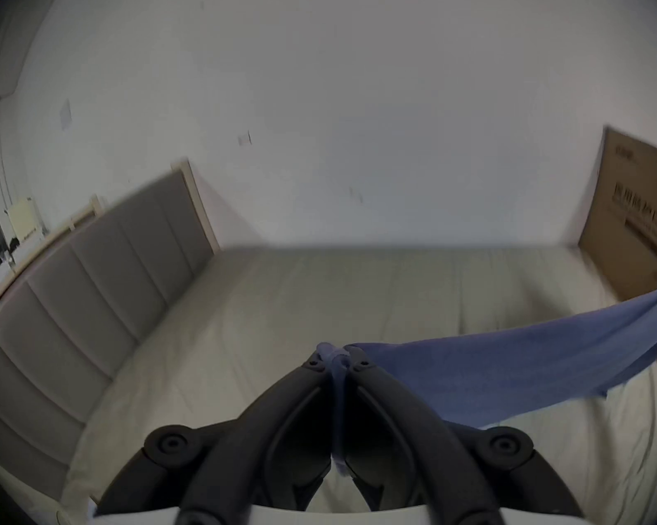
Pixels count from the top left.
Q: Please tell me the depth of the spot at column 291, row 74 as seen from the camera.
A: around 50.0 cm
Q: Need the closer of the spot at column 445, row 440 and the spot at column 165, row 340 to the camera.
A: the spot at column 445, row 440
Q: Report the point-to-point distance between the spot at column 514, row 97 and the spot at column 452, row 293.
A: around 57.5 cm
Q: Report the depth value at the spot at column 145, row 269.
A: around 55.7 cm
